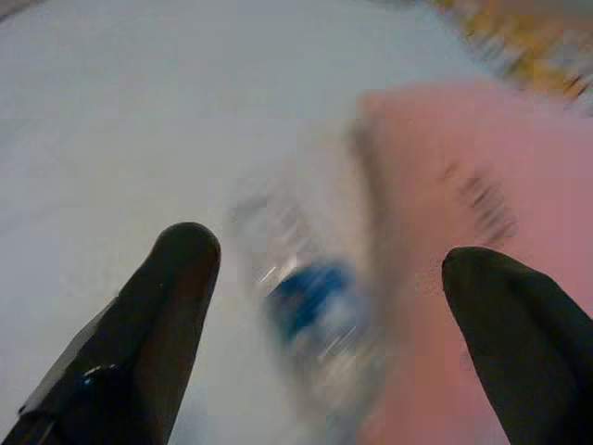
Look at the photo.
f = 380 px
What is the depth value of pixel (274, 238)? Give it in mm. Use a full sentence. The camera sees pixel (274, 238) at a depth of 322 mm.
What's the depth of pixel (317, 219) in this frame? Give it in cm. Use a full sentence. Along the camera's viewing axis, pixel (317, 219) is 35.6 cm out.
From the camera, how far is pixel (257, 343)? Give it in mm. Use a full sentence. The estimated depth of pixel (257, 343) from the camera is 250 mm.
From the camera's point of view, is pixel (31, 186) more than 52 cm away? no
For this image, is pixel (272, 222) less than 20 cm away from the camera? no
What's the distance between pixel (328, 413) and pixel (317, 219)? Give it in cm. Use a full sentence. In the real scene, pixel (328, 413) and pixel (317, 219) are separated by 17.8 cm, point to point.
